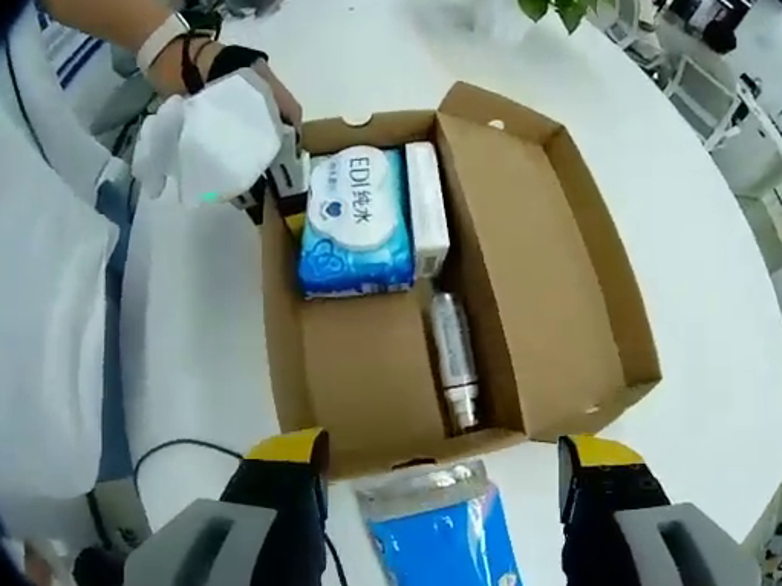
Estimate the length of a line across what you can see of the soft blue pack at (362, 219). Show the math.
Physical size ≈ 8.6 cm
Endpoints: (305, 224), (406, 216)
Size in pixels = √((406 − 305)² + (224 − 216)²) = 101 px
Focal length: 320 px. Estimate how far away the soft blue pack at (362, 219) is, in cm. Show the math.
Depth = focal length × physical size ÷ size in pixels = 320 × 8.6 ÷ 101 = 27.2 cm
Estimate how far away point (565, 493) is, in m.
0.084
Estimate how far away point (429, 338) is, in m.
0.295
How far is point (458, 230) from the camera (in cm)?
26.3
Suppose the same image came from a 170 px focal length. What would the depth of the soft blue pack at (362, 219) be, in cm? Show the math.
Depth = focal length × physical size ÷ size in pixels = 170 × 8.6 ÷ 101 = 14.5 cm
